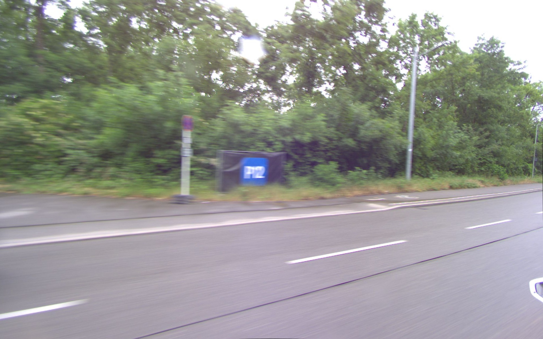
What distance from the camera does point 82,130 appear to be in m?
13.3

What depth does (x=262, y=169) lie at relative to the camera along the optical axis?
1320 cm

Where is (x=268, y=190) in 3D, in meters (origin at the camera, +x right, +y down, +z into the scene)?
(-0.22, 0.81, 12.27)

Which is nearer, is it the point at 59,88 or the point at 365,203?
the point at 365,203

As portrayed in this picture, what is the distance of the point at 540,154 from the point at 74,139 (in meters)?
62.6

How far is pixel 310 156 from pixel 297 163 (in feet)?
2.86

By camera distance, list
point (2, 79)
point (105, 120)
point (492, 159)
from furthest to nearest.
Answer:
point (492, 159)
point (2, 79)
point (105, 120)

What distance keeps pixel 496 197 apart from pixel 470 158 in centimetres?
1250

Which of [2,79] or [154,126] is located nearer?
[154,126]

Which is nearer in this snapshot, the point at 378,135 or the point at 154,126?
the point at 154,126

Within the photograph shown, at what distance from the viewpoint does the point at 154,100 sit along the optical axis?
11.6m

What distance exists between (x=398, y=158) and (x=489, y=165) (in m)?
14.8

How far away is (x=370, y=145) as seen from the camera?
17.1 metres

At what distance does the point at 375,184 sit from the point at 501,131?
2656cm

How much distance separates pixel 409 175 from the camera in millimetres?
20686

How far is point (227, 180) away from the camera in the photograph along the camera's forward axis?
40.4 ft

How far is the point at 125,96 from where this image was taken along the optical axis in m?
10.6

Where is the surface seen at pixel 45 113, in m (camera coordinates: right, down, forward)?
(-10.93, -2.68, 13.36)

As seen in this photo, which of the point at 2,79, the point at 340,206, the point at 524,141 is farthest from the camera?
the point at 524,141

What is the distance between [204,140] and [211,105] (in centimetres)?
316

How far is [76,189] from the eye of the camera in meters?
11.7

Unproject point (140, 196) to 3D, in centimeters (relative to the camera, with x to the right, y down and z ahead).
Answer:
(-536, 95, 1124)

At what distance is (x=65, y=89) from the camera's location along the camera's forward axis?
1671cm
